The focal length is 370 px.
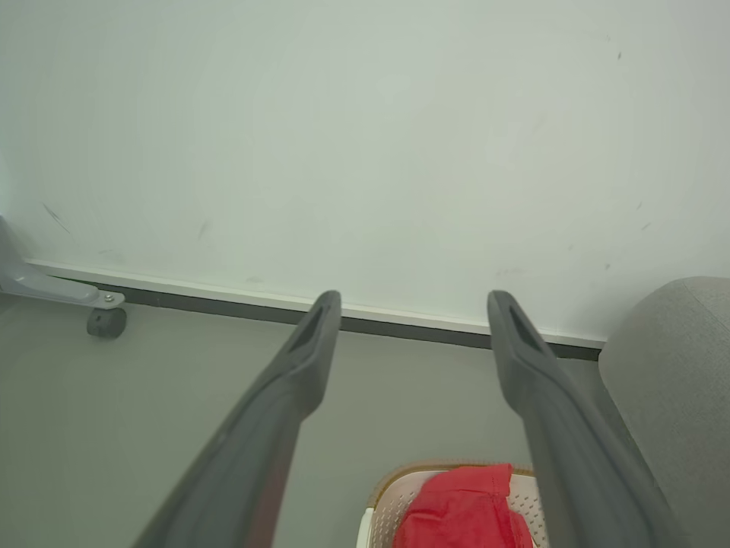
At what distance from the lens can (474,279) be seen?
27.77 inches

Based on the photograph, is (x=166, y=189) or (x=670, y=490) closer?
(x=670, y=490)

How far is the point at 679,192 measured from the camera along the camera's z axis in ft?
1.888

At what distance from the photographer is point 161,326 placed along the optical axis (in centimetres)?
75.9

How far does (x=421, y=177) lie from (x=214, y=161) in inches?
13.20

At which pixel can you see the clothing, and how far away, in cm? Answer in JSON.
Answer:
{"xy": [463, 509], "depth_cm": 41.2}

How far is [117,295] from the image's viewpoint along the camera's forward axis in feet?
2.313

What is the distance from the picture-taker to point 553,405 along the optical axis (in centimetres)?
8.2

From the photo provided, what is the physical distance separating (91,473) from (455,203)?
67.0cm

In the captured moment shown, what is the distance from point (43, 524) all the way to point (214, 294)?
0.414m

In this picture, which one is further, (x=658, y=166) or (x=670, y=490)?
(x=658, y=166)

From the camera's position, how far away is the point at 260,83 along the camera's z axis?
559mm

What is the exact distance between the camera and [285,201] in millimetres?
654

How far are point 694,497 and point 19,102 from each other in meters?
1.100

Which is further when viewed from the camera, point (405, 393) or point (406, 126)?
point (405, 393)

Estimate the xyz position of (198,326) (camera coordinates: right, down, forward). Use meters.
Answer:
(-0.331, 0.105, 0.773)

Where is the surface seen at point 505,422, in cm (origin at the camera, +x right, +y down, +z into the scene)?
(26.2, 27.9, 65.1)

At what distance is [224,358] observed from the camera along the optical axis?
28.17 inches
